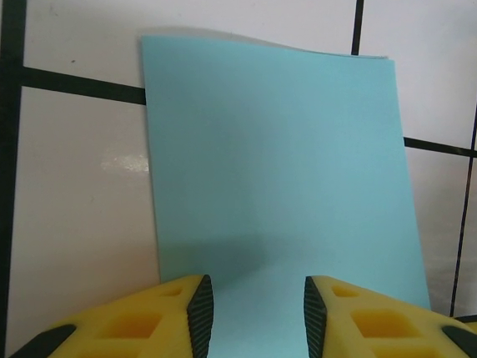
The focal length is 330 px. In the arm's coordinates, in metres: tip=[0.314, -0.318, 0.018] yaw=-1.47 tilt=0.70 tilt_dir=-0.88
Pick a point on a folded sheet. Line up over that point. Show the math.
Folded sheet: pixel (271, 151)
Going straight down, the gripper lands at: (240, 279)
Gap right in the picture ≈ 0.010 m
Gap up in the picture ≈ 0.038 m
Picture right, in the arm's axes = (cos(yaw), sin(yaw)) = (cos(-1.47), sin(-1.47)) = (0.101, -0.995)
Picture up, in the arm's axes = (-sin(yaw), cos(yaw)) = (0.995, 0.101)
Move = gap right × picture right + gap up × picture up = 0.010 × (0.101, -0.995) + 0.038 × (0.995, 0.101) = (0.039, -0.006) m
Goal = tip + move = (0.314, -0.318) + (0.039, -0.006) = (0.353, -0.324) m
Length of the move = √(0.039² + (-0.006)²) = 0.039 m
Lined up to begin with (within 0.02 m)? 0.039 ≥ 0.02, so no
